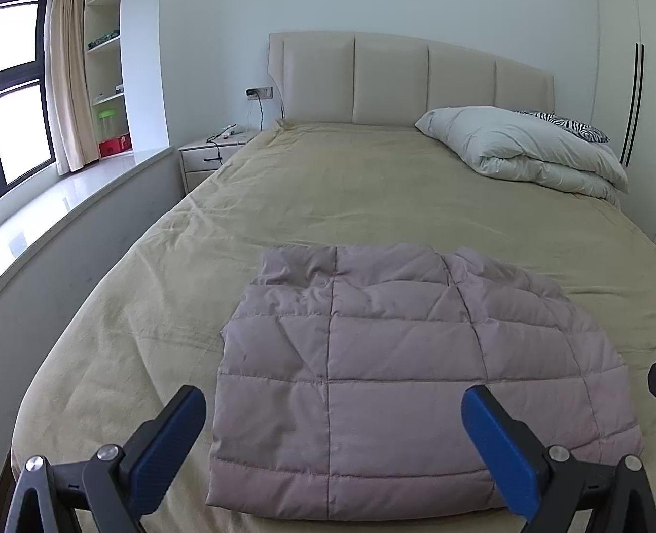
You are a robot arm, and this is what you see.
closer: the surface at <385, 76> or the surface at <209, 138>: The surface at <385, 76>
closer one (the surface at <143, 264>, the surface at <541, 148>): The surface at <143, 264>
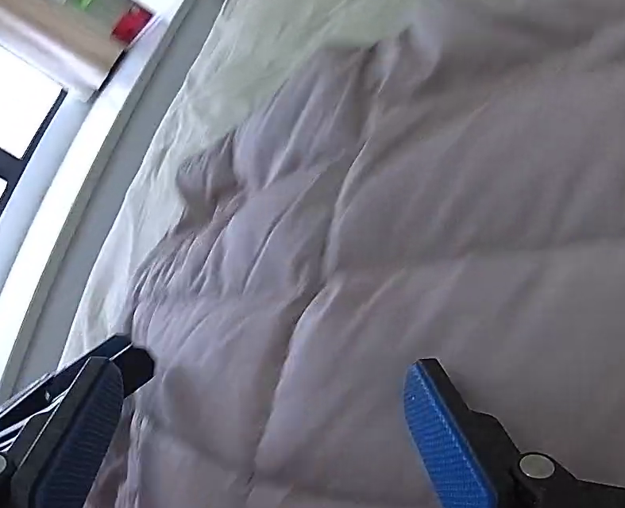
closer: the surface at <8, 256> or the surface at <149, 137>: The surface at <149, 137>
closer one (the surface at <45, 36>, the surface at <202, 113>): The surface at <202, 113>
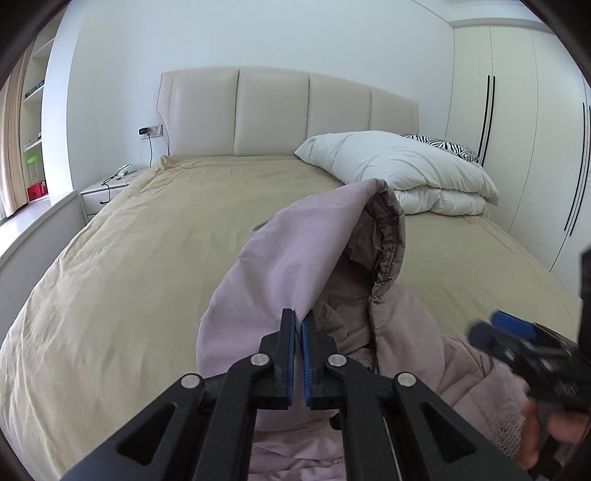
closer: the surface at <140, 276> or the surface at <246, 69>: The surface at <140, 276>
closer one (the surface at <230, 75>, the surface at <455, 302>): The surface at <455, 302>
